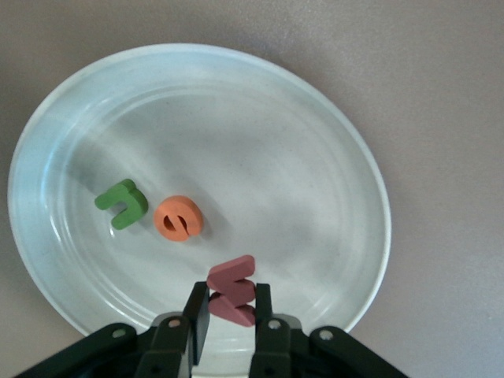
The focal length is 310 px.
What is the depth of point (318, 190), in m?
0.17
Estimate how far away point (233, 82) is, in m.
0.14
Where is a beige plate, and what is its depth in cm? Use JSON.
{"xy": [331, 141], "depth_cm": 14.8}
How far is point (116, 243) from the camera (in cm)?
18.7
